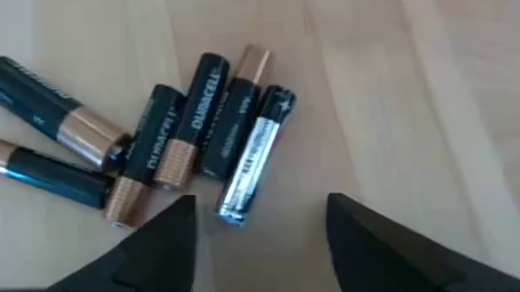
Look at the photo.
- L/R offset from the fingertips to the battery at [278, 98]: 0.5 cm right
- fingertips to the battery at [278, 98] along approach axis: 1.5 cm
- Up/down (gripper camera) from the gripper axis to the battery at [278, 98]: up
